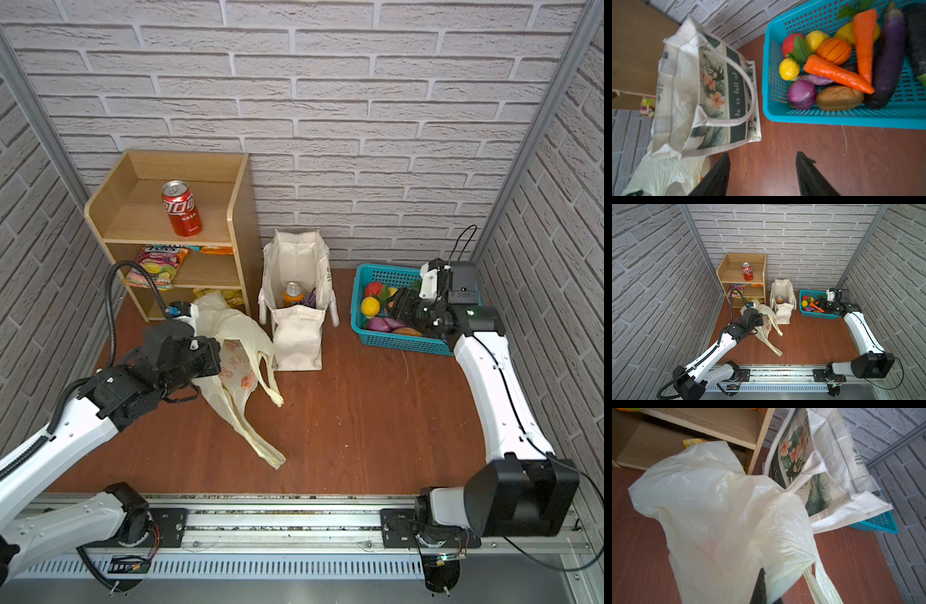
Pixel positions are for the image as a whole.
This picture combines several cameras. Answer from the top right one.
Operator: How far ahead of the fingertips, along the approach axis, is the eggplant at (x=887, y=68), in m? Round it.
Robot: The eggplant at (x=887, y=68): 0.14 m.
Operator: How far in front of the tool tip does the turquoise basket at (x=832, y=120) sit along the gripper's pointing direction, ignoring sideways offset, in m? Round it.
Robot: Close to 0.09 m.
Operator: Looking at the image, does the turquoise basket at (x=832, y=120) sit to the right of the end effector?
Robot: Yes
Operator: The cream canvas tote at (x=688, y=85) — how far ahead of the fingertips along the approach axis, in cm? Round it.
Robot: I'd say 24 cm.
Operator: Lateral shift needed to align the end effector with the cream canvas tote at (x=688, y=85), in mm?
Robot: 209 mm left, more or less.
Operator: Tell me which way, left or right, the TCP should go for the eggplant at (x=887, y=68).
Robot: I'm going with right.
